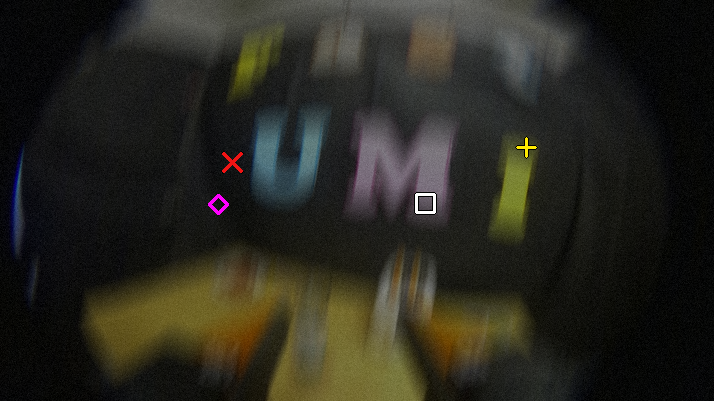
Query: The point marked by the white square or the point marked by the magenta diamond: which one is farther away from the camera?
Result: the point marked by the magenta diamond
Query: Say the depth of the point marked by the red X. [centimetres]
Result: 86.8 centimetres
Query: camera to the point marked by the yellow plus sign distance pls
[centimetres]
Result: 57.5 centimetres
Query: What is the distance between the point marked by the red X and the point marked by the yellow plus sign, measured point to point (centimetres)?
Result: 114.6 centimetres
